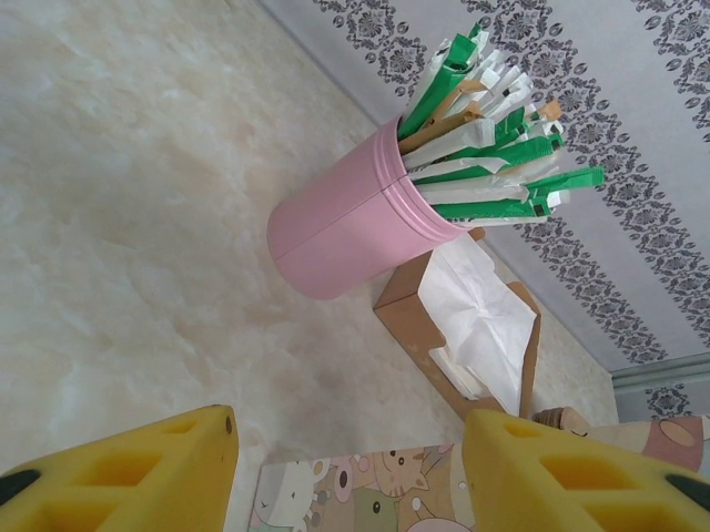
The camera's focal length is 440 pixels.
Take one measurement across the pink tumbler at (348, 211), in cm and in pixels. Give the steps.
Physical span ≈ 9.3 cm
Edge pixels: (324, 174), (385, 270)
Apparent span = √((385 - 324)² + (270 - 174)²) = 114 px
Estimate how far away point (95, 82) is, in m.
0.333
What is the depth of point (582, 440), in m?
0.074
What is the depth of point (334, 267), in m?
0.366
